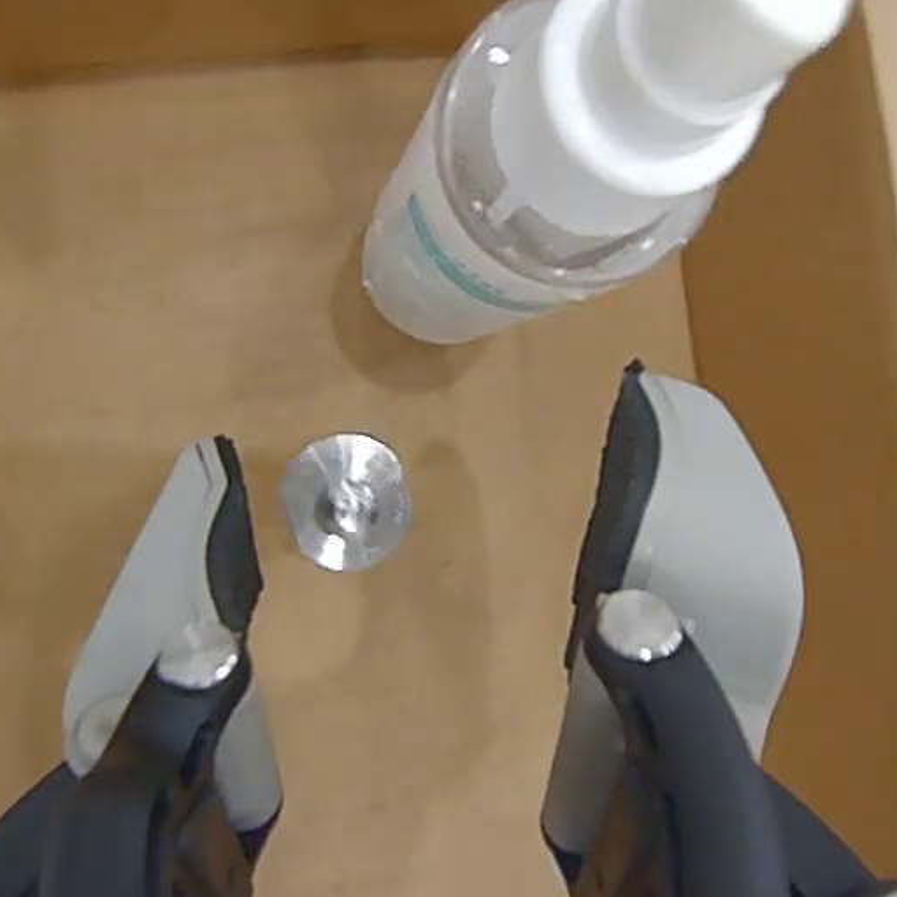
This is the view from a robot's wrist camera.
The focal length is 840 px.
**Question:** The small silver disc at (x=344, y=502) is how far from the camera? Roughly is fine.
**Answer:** 0.20 metres

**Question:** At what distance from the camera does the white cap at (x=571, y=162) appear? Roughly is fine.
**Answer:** 0.09 metres

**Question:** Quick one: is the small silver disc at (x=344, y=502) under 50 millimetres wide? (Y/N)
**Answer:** Y

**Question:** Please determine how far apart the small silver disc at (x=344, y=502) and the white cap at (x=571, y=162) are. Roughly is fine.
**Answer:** 0.12 metres

